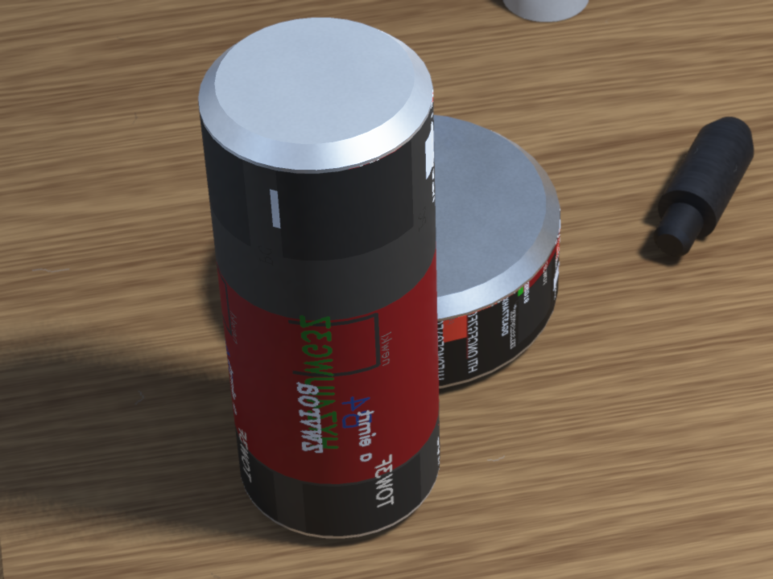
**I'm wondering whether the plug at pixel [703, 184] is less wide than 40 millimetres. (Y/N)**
Y.

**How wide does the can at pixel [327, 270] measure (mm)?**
52

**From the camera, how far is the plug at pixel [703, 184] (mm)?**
648

